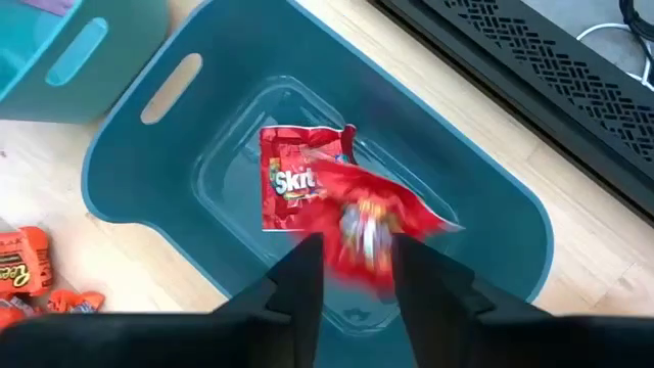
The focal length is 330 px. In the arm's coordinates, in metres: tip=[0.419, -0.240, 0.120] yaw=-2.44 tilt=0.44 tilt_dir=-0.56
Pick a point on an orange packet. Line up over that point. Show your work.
Orange packet: pixel (26, 269)
Spot straight below the gripper: (368, 226)
Offset right in the picture ≈ -0.243 m
Offset up in the picture ≈ -0.034 m
Picture right, in the arm's axes = (cos(yaw), sin(yaw)) = (cos(-2.44), sin(-2.44)) = (-0.764, -0.645)
Picture up, in the arm's axes = (-sin(yaw), cos(yaw)) = (0.645, -0.764)
Move = offset right · picture right + offset up · picture up = -0.243 · (-0.764, -0.645) + (-0.034) · (0.645, -0.764) = (0.164, 0.183) m
Target = tip + move = (0.419, -0.240) + (0.164, 0.183) = (0.583, -0.057) m
Distance to move = √(0.164² + 0.183²) = 0.246 m
Lined up to begin with (within 0.02 m)? 0.246 ≥ 0.02, so no
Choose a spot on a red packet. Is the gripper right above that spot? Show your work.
Red packet: pixel (289, 184)
Spot straight below the gripper: (368, 226)
Offset right in the picture ≈ -0.052 m
Offset up in the picture ≈ 0.027 m
Picture right, in the arm's axes = (cos(yaw), sin(yaw)) = (cos(-2.44), sin(-2.44)) = (-0.764, -0.645)
Picture up, in the arm's axes = (-sin(yaw), cos(yaw)) = (0.645, -0.764)
Move = offset right · picture right + offset up · picture up = -0.052 · (-0.764, -0.645) + 0.027 · (0.645, -0.764) = (0.057, 0.013) m
Target = tip + move = (0.419, -0.240) + (0.057, 0.013) = (0.476, -0.227) m
Distance to move = √(0.057² + 0.013²) = 0.058 m
Lined up (within 0.02 m)? 0.058 ≥ 0.02, so no
